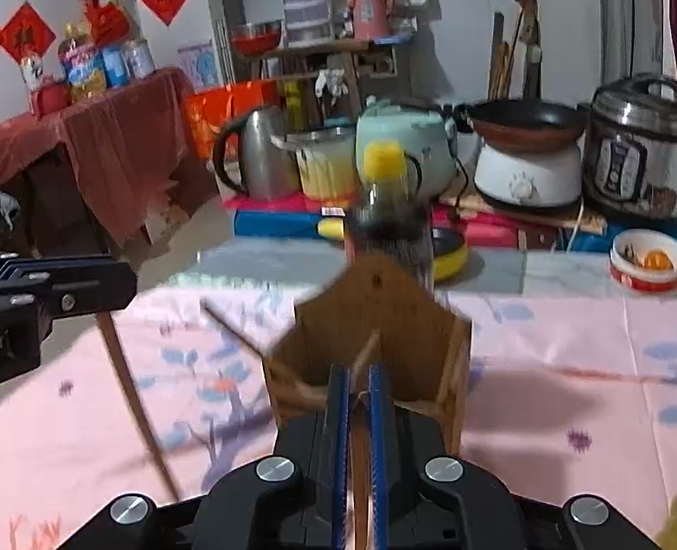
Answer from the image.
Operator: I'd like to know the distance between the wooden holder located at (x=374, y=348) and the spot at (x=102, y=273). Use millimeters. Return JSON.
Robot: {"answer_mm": 228}
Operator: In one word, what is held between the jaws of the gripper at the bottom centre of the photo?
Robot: Stick
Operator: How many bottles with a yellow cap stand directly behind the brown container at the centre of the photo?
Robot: One bottle
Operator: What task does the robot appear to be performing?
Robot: Placing sticks in a wooden holder
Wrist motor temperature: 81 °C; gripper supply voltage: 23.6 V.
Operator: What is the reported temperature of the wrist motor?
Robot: The reported wrist motor temperature is 81 °C.
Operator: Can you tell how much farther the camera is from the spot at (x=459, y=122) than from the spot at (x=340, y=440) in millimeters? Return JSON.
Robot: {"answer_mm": 821}
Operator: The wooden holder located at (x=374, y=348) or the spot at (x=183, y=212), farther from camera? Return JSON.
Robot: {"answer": "spot at (x=183, y=212)"}
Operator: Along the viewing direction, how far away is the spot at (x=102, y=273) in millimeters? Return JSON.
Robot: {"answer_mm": 158}
